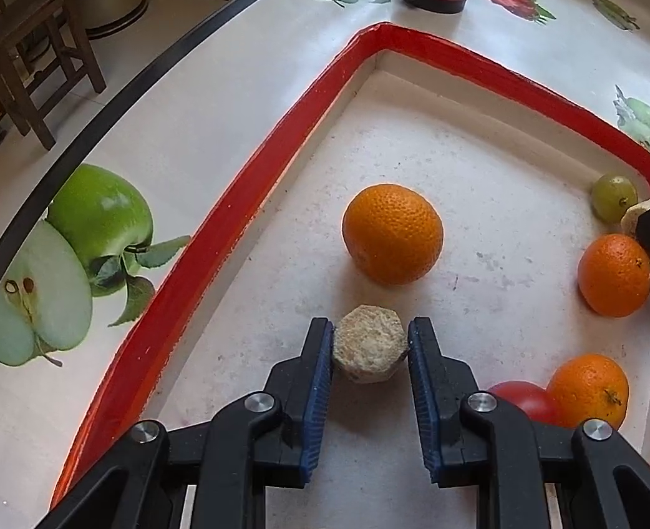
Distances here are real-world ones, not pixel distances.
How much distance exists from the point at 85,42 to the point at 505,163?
146.2 centimetres

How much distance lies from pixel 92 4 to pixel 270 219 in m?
1.84

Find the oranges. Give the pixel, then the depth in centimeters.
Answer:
(392,233), 11.9 centimeters

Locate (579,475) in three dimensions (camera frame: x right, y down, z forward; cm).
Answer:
(5.0, 4.5, 5.7)

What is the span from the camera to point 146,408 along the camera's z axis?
11.5cm

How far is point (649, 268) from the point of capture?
0.12 m

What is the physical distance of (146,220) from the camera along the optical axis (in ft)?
0.47

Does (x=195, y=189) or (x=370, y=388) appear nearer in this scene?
(x=370, y=388)

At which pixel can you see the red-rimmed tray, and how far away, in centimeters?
(239, 220), 13.1 centimeters

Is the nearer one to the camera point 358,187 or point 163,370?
point 163,370

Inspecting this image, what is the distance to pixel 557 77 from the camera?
8.38 inches

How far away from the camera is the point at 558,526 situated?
10.1 centimetres

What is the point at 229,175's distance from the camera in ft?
0.52

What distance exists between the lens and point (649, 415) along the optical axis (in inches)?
4.73

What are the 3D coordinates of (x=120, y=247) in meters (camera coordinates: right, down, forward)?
(-0.082, -0.005, 0.137)

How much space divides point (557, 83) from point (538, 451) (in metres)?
0.25

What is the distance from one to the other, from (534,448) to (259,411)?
59 mm

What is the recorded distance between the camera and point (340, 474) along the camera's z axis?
0.374 feet

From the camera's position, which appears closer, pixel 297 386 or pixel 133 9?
pixel 297 386
